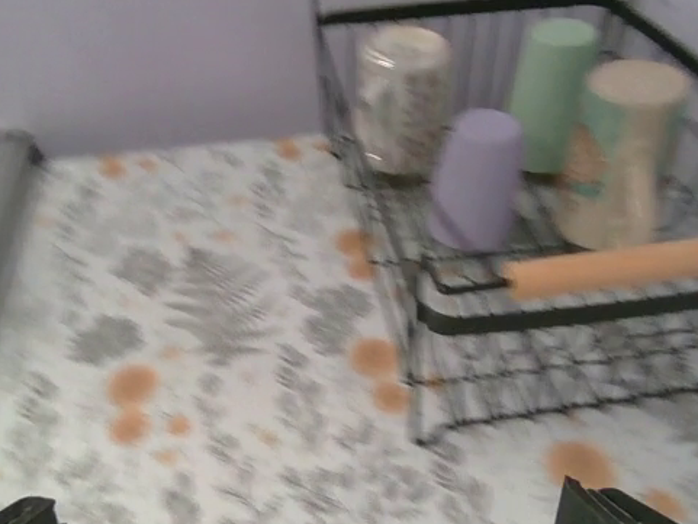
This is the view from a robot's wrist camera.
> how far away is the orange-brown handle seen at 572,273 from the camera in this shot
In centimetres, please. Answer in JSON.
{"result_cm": 28.8}
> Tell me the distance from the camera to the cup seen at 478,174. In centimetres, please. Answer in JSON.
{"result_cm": 51.3}
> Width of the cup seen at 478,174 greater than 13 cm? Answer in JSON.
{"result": false}
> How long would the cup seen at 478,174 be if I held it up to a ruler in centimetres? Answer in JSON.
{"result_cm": 12.0}
